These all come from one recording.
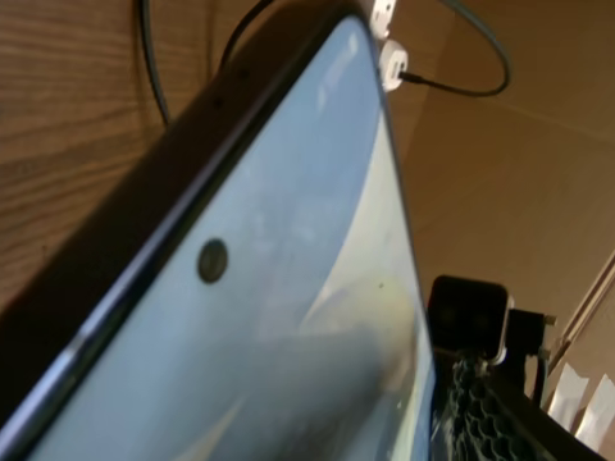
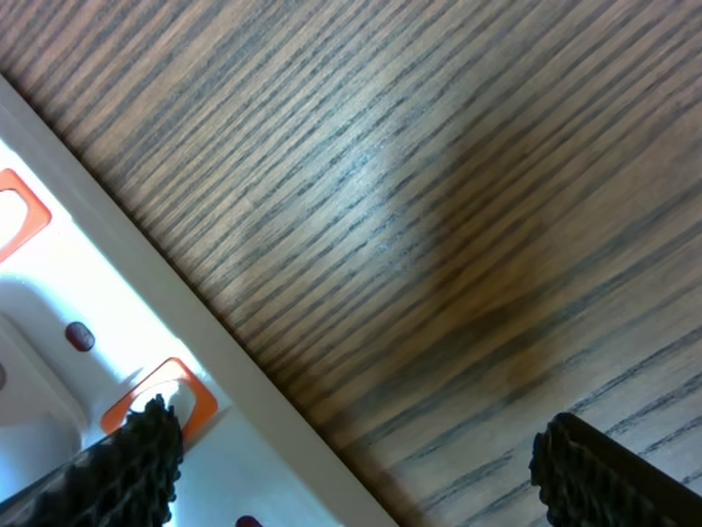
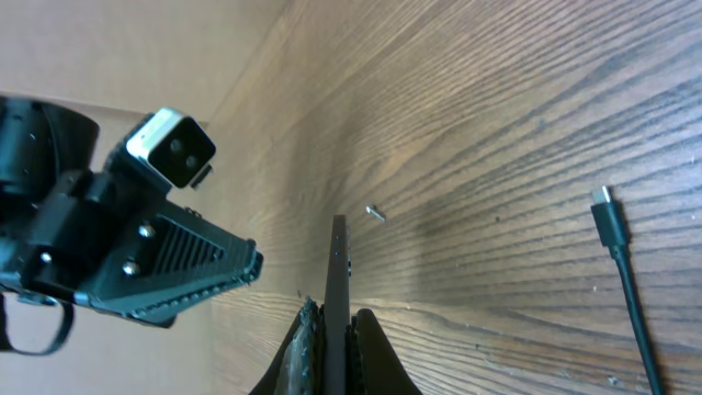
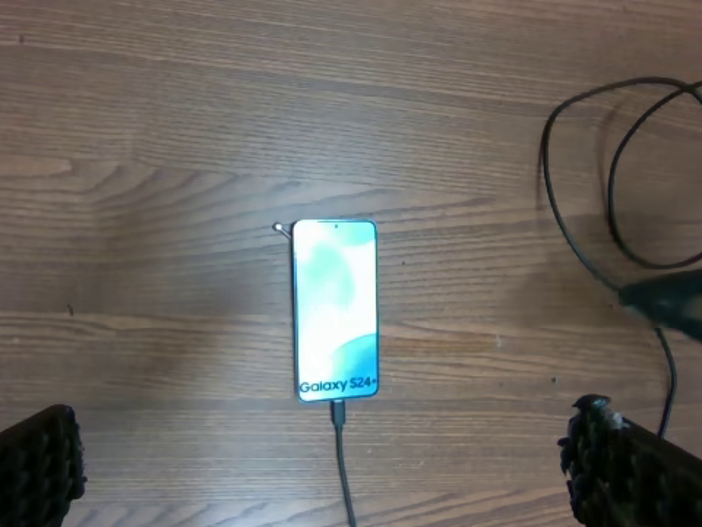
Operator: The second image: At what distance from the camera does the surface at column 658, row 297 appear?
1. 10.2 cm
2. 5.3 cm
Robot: 1
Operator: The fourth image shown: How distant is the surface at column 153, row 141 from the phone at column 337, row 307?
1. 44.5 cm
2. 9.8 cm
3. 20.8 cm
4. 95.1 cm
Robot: 3
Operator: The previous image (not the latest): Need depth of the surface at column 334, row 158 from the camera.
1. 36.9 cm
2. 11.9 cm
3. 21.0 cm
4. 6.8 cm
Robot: 1
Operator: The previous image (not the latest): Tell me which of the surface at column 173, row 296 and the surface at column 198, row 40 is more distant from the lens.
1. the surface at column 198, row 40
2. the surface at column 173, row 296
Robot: 1
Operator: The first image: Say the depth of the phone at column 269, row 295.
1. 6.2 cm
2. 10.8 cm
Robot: 1
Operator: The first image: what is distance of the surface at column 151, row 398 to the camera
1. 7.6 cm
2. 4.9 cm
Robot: 2
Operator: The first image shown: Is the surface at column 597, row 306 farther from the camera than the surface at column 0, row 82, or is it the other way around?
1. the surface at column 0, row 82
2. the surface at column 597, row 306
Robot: 2
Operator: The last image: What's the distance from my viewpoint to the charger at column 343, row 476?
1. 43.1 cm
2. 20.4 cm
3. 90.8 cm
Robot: 1
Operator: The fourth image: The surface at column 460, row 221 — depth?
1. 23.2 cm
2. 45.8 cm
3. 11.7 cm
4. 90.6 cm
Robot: 2
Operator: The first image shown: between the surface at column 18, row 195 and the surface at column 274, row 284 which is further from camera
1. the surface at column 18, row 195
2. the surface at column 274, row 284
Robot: 1
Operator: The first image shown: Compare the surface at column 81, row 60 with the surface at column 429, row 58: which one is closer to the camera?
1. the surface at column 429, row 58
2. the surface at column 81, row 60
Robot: 2
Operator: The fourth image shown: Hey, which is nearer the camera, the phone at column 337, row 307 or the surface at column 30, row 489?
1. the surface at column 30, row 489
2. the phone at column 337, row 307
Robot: 1
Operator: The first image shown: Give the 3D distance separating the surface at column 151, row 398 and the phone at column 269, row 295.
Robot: 2.1 cm.
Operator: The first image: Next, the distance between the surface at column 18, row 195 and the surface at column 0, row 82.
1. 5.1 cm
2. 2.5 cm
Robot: 1
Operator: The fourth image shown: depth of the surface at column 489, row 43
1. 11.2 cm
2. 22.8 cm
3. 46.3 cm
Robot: 3
